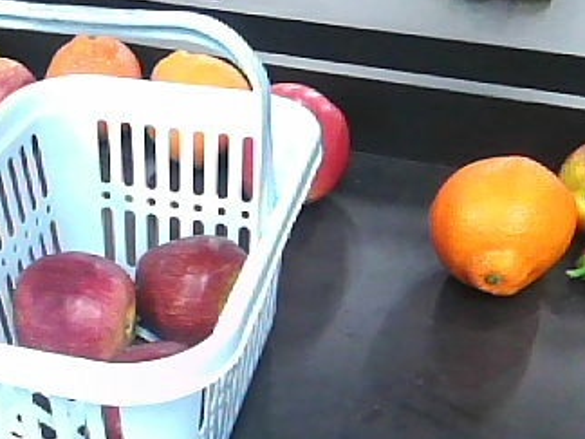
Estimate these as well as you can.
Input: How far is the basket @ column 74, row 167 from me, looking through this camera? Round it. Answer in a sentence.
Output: The basket @ column 74, row 167 is at a depth of 60cm.
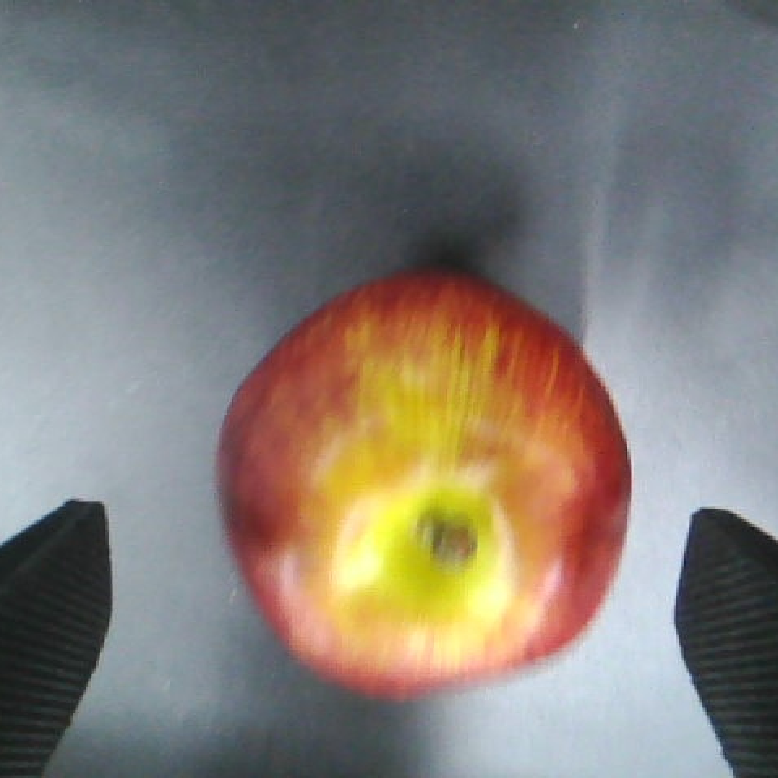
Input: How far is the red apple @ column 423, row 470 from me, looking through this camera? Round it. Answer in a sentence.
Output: The red apple @ column 423, row 470 is at a depth of 13cm.
